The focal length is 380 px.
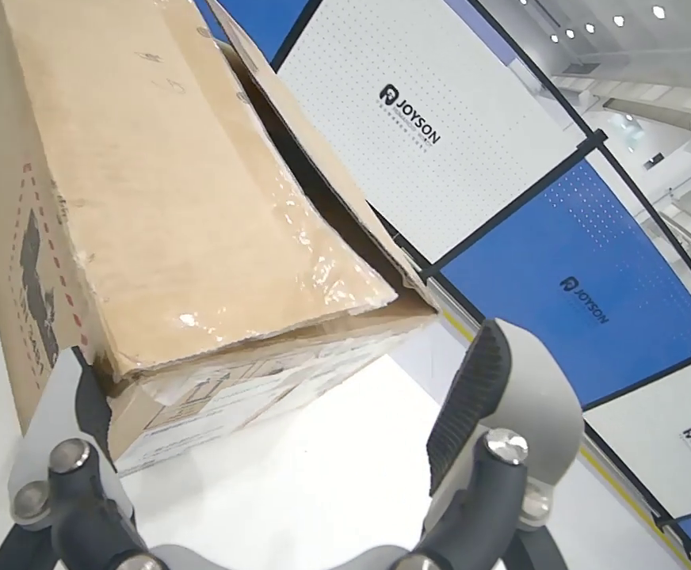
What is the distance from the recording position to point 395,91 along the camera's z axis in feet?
7.180

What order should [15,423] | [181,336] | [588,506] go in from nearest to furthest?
[181,336] → [15,423] → [588,506]

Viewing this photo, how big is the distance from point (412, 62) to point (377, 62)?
0.182 m

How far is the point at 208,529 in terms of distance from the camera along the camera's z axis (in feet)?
0.781

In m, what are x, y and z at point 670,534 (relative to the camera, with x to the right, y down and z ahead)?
(2.480, 1.905, 2.934)

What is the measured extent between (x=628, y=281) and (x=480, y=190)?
996 millimetres

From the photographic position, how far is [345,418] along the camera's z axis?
389 mm

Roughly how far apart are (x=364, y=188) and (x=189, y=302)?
7.976ft

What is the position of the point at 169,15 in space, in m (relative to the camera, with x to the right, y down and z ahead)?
(-0.112, -0.170, 0.238)

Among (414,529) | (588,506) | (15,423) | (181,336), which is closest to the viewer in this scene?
(181,336)

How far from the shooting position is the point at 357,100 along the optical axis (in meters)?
2.253

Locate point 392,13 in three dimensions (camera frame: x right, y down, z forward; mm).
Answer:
(228, -1334, 2009)

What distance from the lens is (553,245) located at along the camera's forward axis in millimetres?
2379

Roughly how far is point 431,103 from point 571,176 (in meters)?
0.836

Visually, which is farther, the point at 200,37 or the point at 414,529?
the point at 414,529

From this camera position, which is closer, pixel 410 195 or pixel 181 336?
pixel 181 336

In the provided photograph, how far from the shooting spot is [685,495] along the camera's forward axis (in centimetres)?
295.6

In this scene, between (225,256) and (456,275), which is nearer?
(225,256)

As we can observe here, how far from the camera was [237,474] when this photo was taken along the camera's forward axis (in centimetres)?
27.4

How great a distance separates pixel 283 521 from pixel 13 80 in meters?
0.325

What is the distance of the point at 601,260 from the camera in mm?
2351

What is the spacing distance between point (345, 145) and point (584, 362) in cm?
210.1

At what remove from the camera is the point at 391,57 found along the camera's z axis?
2.107 metres
